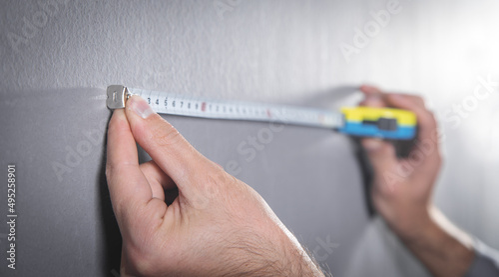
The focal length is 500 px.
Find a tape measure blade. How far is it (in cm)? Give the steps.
Pixel: (238, 110)
Edge pixels: (130, 92), (341, 120)
Span in pixels = √((341 − 130)² + (120 − 92)²) = 213 px
Actual span ≈ 18.3 cm
Depth = focal length × actual span / span in pixels = 500 × 18.3 / 213 = 43.0 cm
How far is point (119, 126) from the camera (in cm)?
33.5
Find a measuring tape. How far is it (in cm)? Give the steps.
Pixel: (276, 112)
Edge pixels: (109, 97), (414, 127)
Span in pixels = √((414 − 109)² + (127 − 97)²) = 306 px
Actual span ≈ 30.6 cm
Depth = focal length × actual span / span in pixels = 500 × 30.6 / 306 = 50.0 cm
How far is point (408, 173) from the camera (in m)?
0.650
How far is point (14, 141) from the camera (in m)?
0.321
